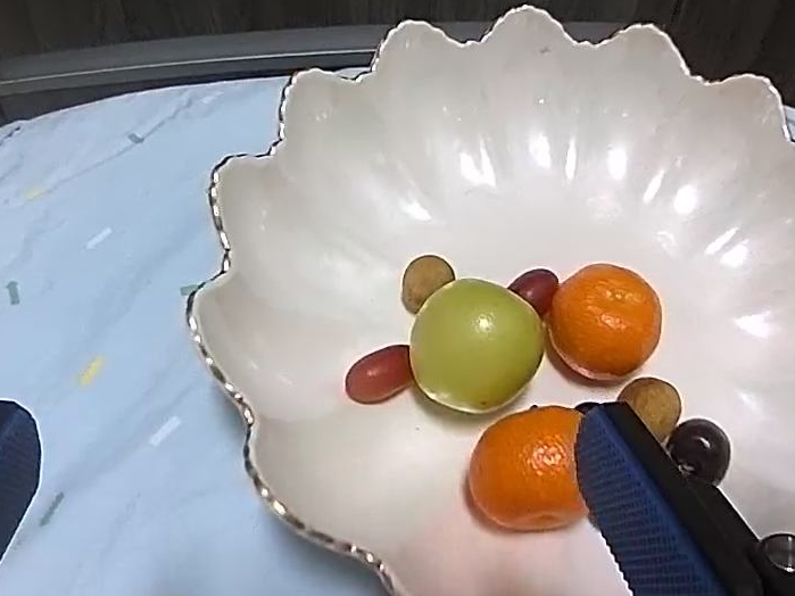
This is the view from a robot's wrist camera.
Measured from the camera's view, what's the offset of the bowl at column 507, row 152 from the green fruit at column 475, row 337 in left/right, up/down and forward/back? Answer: Right by 4.0 cm; up by 7.2 cm; forward by 9.8 cm
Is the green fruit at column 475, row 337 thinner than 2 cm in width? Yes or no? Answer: No
